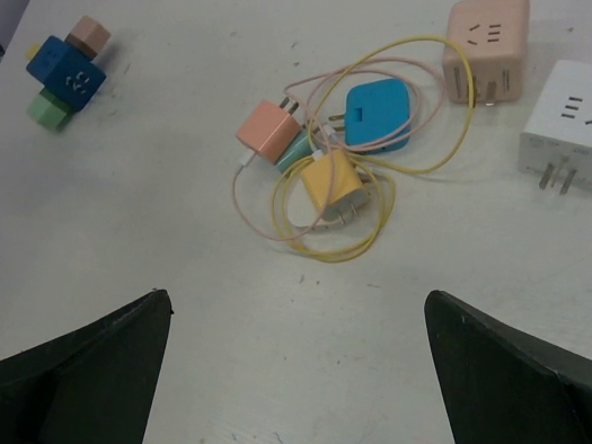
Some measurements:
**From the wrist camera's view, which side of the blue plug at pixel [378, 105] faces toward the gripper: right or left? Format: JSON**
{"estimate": "left"}

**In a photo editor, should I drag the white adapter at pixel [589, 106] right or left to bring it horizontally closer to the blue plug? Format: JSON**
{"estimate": "left"}

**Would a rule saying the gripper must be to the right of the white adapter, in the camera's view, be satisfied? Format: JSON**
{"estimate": "no"}

